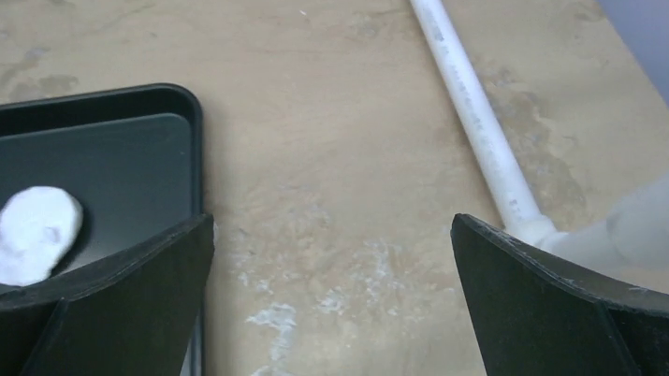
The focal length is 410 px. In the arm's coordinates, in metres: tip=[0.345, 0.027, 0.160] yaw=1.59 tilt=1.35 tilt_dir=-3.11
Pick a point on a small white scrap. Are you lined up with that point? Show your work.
Small white scrap: at (38, 221)
Going straight down, the gripper lands at: (345, 305)
Error right in the image ≈ -0.222 m
Error up in the image ≈ 0.056 m
Image right, in the arm's axes = (cos(yaw), sin(yaw)) = (cos(1.59), sin(1.59)) = (-0.019, 1.000)
Image up, in the arm's axes = (-sin(yaw), cos(yaw)) = (-1.000, -0.019)
Move = error right · image right + error up · image up = -0.222 · (-0.019, 1.000) + 0.056 · (-1.000, -0.019) = (-0.052, -0.223) m
Target = tip + move = (0.345, 0.027) + (-0.052, -0.223) = (0.293, -0.196) m
Distance to move = √((-0.052)² + (-0.223)²) = 0.229 m
Lined up (within 0.02 m)? 0.229 ≥ 0.02, so no
